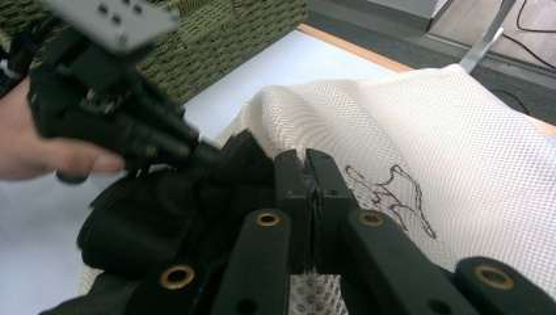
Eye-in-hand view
Give an estimate of the distance between the spot at pixel [552, 130] and the spot at pixel [71, 198]. Measure in mm. -> 552
distance from camera to the spot at pixel [71, 198]? Measure in mm. -> 305
Guess how far the spot at pixel [84, 204] is from the lens. Measure in mm. -> 300
What's farther from the viewpoint: the spot at pixel [59, 189] or the spot at pixel [508, 84]? -> spot at pixel [508, 84]
How far is the spot at pixel [53, 293] from me, looking through this camera? Measure in mm. -> 250
